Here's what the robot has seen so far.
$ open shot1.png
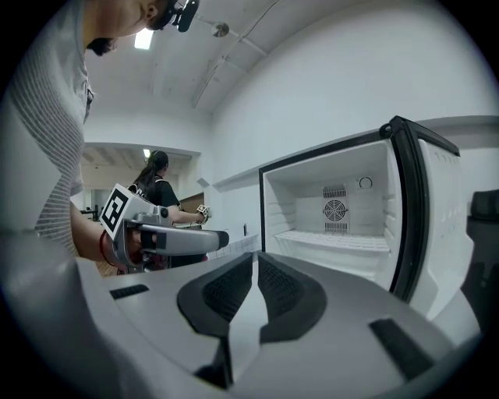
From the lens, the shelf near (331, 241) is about 31.5 cm away.
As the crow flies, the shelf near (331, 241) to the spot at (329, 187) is 21.4 cm.
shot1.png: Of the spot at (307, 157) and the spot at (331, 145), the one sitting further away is the spot at (307, 157).
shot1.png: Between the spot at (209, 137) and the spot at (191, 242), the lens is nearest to the spot at (191, 242).
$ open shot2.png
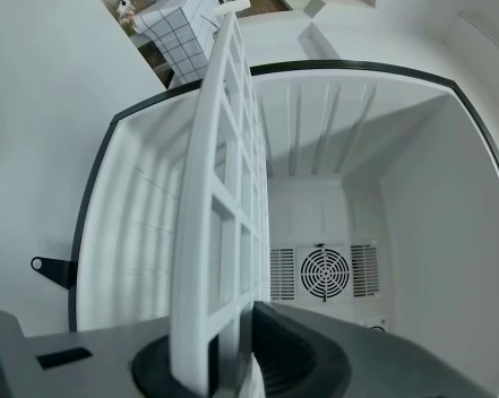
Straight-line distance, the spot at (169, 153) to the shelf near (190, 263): 22.1 cm.
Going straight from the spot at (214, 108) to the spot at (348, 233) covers 28.8 cm.
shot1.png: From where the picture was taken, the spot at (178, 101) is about 178.9 cm away.
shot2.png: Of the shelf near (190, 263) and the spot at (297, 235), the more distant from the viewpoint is the spot at (297, 235).
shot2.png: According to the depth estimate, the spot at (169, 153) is 22.7 cm from the camera.
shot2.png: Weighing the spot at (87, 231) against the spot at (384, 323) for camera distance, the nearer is the spot at (87, 231).
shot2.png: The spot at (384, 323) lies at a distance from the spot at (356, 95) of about 34.3 cm.
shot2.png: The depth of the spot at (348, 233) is 26.9 cm.
